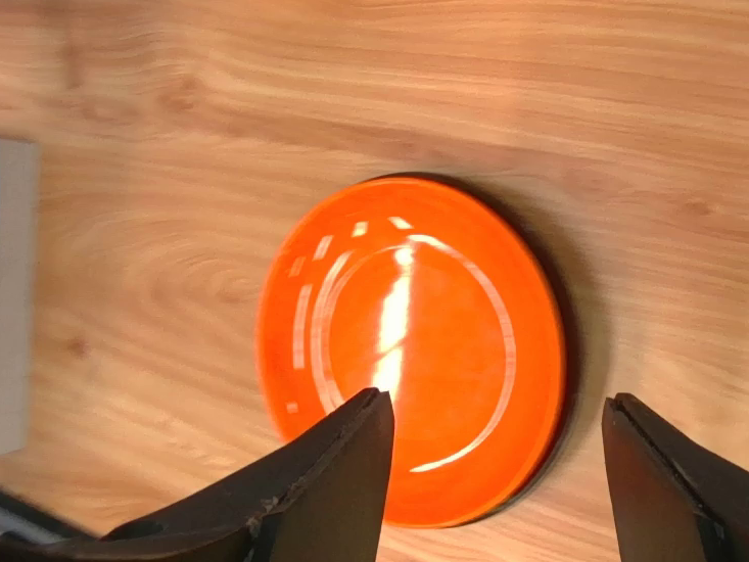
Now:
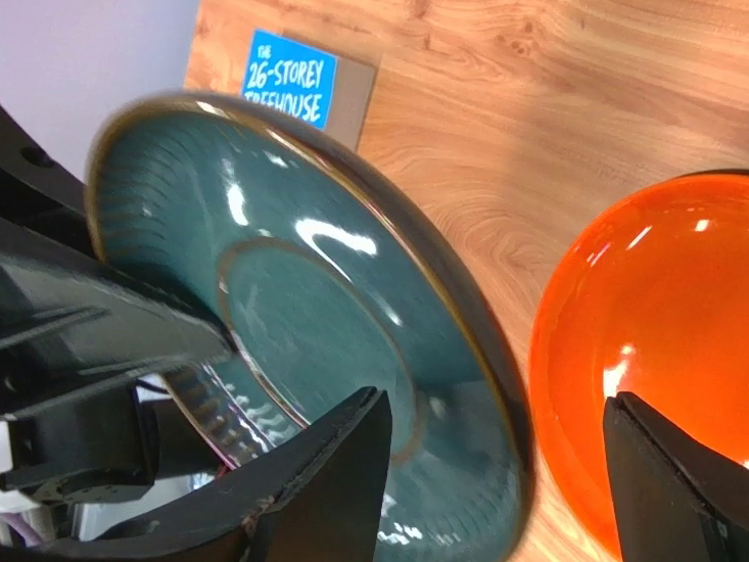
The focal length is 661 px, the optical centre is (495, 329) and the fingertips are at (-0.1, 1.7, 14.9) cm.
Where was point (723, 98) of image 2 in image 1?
[368, 121]
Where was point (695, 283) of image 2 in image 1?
[377, 274]
